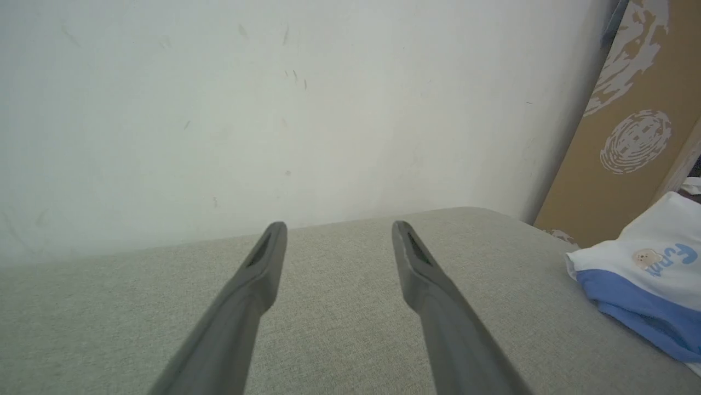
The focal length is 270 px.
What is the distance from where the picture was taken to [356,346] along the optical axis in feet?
0.649

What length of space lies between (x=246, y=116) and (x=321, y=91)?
13.0cm

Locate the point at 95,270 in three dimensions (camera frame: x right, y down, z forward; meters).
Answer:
(-0.254, 0.080, 0.262)

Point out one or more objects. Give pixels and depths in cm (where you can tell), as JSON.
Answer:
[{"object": "garment", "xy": [651, 280]}, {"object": "white wall", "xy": [274, 109], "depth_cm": 43.1}]

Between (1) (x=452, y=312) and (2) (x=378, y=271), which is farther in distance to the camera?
(2) (x=378, y=271)

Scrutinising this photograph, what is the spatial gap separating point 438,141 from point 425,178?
0.299ft

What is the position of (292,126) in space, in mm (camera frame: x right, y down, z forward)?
(-93, -110, 457)

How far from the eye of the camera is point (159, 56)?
0.339m

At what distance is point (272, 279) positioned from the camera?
7.8 cm

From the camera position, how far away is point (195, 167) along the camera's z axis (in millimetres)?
416

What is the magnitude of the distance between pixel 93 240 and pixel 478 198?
2.883 ft

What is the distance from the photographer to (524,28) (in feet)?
1.978

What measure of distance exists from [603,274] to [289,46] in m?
0.492

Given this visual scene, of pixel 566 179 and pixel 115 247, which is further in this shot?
pixel 566 179

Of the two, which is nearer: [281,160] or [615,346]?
[615,346]

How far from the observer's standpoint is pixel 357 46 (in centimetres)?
44.7

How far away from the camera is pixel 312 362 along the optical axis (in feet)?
0.602

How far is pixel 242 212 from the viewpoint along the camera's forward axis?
0.481m
